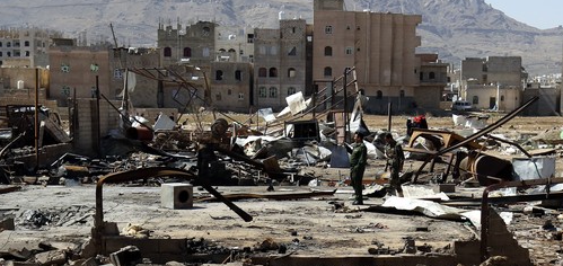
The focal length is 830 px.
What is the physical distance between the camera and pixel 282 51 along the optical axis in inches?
2582

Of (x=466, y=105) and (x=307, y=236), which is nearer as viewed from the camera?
(x=307, y=236)

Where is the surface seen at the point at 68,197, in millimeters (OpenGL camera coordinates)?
(-3715, -1131, -14268)

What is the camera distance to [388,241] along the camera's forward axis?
10.2 meters

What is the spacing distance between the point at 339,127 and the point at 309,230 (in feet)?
46.2

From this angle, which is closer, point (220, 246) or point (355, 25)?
point (220, 246)

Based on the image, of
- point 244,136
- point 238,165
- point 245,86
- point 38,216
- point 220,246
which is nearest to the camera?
point 220,246

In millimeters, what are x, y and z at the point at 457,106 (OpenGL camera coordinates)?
(14929, 2254, -71594)

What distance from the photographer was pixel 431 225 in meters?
11.5

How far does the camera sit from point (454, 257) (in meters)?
8.79

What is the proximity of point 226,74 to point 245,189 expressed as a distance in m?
46.7

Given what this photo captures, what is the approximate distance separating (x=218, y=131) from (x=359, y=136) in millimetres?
4569

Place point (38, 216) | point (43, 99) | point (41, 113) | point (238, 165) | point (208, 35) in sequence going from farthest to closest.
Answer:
1. point (208, 35)
2. point (43, 99)
3. point (41, 113)
4. point (238, 165)
5. point (38, 216)

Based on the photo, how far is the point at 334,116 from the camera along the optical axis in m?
27.7

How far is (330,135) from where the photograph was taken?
25572 mm

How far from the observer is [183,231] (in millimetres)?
10782

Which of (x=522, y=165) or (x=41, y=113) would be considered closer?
(x=522, y=165)

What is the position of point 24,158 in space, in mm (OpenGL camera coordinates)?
(-5759, -568, -18280)

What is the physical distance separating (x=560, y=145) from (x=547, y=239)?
17.7m

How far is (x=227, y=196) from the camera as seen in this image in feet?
44.4

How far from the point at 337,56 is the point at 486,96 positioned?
64.6 ft

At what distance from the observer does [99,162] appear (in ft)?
66.6

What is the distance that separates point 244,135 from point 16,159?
11.0 metres
